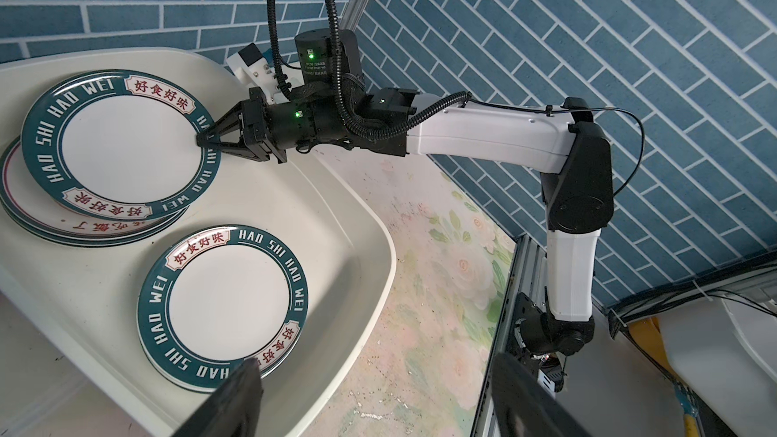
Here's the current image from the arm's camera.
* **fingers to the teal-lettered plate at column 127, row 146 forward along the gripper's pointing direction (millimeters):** 292
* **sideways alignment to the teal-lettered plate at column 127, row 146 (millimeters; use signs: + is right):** -298
